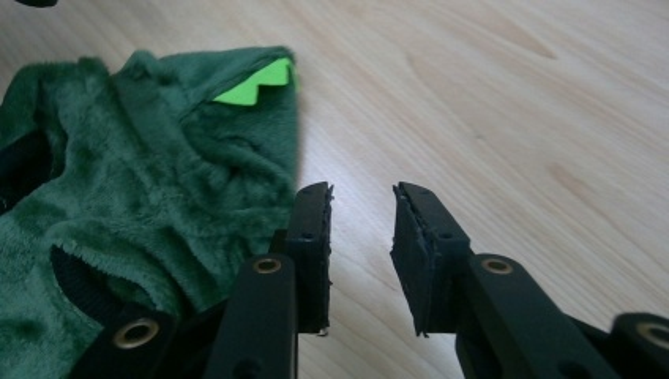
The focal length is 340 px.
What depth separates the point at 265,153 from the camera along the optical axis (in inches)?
6.37

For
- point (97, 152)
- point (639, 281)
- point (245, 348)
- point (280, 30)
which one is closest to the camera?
point (245, 348)

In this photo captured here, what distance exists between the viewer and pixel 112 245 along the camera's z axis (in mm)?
138

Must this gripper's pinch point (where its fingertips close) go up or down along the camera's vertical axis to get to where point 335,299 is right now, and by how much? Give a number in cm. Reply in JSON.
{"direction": "down", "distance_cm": 4.0}

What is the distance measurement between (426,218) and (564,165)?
0.11 metres

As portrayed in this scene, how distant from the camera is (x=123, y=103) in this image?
0.17m

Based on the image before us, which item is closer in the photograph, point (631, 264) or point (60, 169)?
point (631, 264)

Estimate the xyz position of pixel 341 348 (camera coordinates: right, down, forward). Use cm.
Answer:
(0.3, 6.5, 13.9)

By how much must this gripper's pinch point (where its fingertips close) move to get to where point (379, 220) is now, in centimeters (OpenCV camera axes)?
(1.2, 0.7, 4.3)

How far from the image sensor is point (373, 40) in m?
0.19

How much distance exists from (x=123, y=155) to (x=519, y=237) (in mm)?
182

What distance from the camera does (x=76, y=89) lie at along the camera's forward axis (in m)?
0.17

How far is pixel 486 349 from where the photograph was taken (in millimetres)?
62

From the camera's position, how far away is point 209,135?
0.17 metres

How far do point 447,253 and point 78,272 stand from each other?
5.55 inches

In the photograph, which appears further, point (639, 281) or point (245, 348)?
point (639, 281)

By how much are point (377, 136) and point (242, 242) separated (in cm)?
8.1

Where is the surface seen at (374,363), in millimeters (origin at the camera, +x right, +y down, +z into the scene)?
(16, 69, 136)

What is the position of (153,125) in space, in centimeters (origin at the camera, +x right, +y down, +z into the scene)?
(-9.0, -3.2, 17.0)

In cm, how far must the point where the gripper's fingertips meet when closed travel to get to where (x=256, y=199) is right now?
6.3

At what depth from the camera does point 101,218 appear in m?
0.15

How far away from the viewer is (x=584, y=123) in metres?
0.16

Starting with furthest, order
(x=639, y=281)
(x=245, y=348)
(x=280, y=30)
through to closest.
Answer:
(x=280, y=30) → (x=639, y=281) → (x=245, y=348)

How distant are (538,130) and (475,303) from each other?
0.431 feet

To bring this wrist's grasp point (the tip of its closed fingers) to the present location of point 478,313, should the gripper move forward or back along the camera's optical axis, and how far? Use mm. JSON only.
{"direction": "back", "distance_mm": 50}

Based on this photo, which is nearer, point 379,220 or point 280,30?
point 379,220
